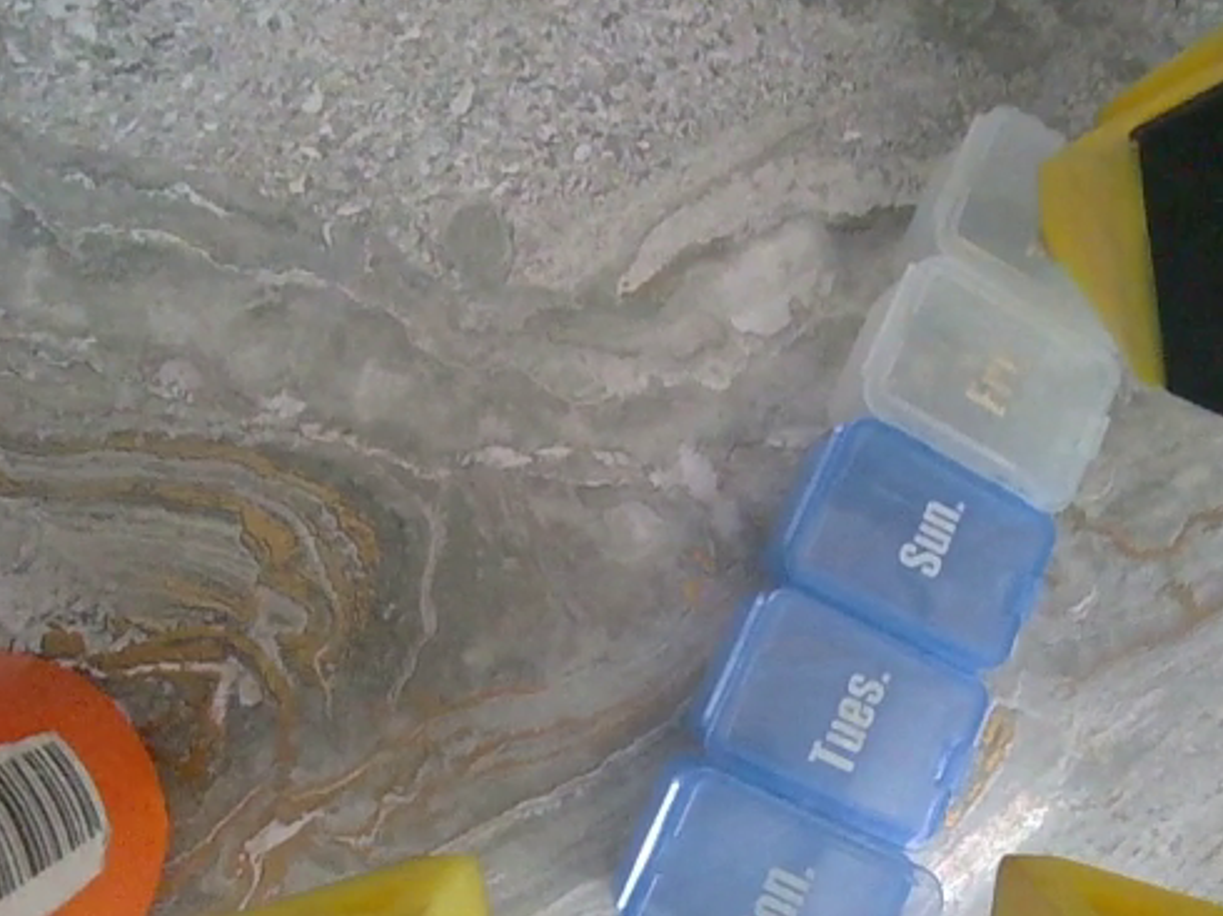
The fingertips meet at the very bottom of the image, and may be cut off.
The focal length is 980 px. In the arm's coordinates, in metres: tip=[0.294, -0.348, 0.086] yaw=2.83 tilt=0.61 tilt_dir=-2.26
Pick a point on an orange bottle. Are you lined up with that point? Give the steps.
Orange bottle: pixel (41, 804)
Where the gripper would land if lowered straight down: (657, 830)
Error right in the image ≈ -0.070 m
Error up in the image ≈ 0.008 m
Image right, in the arm's axes = (cos(yaw), sin(yaw)) = (cos(2.83), sin(2.83)) = (-0.952, 0.307)
Image up, in the arm's axes = (-sin(yaw), cos(yaw)) = (-0.307, -0.952)
Move = error right · image right + error up · image up = -0.070 · (-0.952, 0.307) + 0.008 · (-0.307, -0.952) = (0.064, -0.029) m
Target = tip + move = (0.294, -0.348) + (0.064, -0.029) = (0.358, -0.377) m
Length of the move = √(0.064² + (-0.029)²) = 0.070 m
Lined up (within 0.02 m)? 0.070 ≥ 0.02, so no
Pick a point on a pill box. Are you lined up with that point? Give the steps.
Pill box: pixel (822, 710)
Where the gripper would land if lowered straight down: (657, 830)
Error right in the image ≈ 0.024 m
Error up in the image ≈ 0.016 m
Image right, in the arm's axes = (cos(yaw), sin(yaw)) = (cos(2.83), sin(2.83)) = (-0.952, 0.307)
Image up, in the arm's axes = (-sin(yaw), cos(yaw)) = (-0.307, -0.952)
Move = error right · image right + error up · image up = 0.024 · (-0.952, 0.307) + 0.016 · (-0.307, -0.952) = (-0.028, -0.008) m
Target = tip + move = (0.294, -0.348) + (-0.028, -0.008) = (0.266, -0.356) m
Length of the move = √((-0.028)² + (-0.008)²) = 0.029 m
Lined up (within 0.02 m)? 0.029 ≥ 0.02, so no
